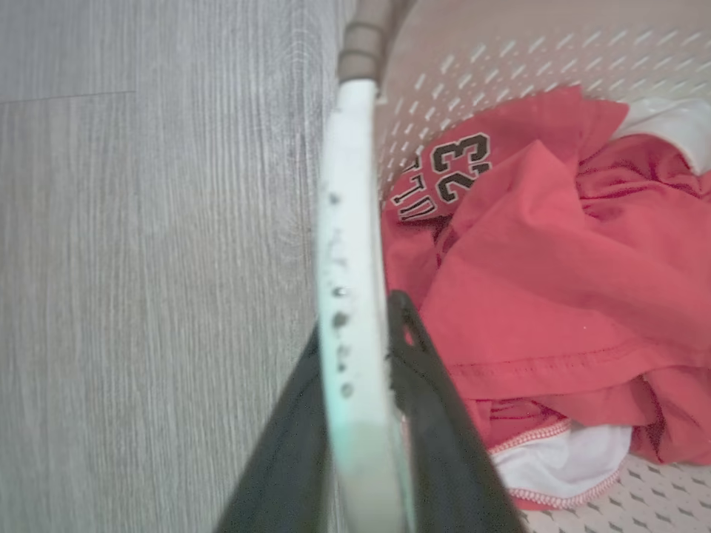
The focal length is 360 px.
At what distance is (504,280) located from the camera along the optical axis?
0.166 metres

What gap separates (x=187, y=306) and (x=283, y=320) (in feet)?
0.193

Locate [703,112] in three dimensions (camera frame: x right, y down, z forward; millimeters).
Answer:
(191, -85, 175)

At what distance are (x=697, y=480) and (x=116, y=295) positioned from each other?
0.339m

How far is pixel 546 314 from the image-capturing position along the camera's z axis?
0.534ft

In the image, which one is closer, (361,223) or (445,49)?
(361,223)

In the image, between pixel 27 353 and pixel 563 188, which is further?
pixel 27 353

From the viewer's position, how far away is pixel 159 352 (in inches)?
8.82

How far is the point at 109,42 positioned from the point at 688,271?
0.367m

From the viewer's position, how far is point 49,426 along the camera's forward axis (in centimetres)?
21.9

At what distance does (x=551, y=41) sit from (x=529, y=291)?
11.1cm

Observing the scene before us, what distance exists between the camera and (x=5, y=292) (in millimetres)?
225

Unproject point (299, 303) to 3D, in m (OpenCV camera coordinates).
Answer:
(-0.035, 0.022, 0.230)

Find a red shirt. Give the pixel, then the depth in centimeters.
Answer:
(575, 281), 15.7 centimeters

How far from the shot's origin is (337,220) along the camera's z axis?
67 millimetres

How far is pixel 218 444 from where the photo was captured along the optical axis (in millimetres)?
222

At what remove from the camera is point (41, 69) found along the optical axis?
0.235m
